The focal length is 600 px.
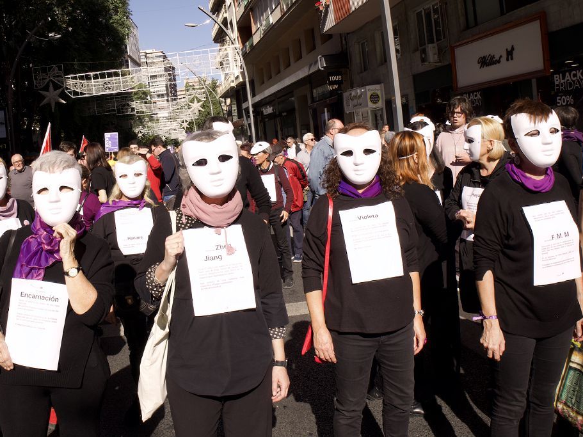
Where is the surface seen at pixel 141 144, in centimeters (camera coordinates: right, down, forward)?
(-295, -147, 1193)

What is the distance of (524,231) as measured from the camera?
2.82 m

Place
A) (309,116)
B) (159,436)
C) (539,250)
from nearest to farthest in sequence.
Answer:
(539,250) < (159,436) < (309,116)

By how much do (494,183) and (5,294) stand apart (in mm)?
2335

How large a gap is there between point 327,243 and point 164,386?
1.02 m

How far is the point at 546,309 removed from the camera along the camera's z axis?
9.35ft

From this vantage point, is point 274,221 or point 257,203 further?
point 274,221

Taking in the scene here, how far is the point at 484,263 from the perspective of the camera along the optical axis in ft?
9.47

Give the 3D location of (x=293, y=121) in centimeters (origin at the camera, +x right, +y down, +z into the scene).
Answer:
(11, -549, 3397)

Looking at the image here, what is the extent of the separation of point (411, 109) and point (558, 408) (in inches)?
630

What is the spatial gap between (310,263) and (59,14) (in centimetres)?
2662

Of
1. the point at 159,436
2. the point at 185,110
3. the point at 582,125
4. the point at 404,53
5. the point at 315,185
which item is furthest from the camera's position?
the point at 185,110

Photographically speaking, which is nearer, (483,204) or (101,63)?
(483,204)

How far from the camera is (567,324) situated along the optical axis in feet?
9.51

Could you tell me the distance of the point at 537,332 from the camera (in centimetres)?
286

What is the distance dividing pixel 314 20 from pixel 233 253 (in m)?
25.7

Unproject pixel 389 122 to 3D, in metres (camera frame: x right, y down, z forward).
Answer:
(3.26, -3.20, 19.99)

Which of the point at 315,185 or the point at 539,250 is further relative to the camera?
the point at 315,185

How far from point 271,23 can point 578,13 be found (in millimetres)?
20913

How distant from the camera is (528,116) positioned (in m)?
2.89

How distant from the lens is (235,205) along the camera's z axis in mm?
2589

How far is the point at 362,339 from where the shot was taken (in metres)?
2.95

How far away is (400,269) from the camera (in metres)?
2.98
